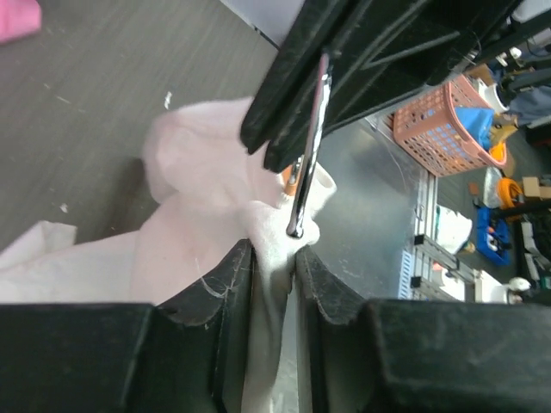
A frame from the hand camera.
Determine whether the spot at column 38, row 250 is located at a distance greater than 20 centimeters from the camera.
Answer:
yep
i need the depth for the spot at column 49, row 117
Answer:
44.4 centimeters
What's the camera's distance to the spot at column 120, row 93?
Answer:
50.9 centimeters
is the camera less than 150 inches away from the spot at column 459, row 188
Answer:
yep
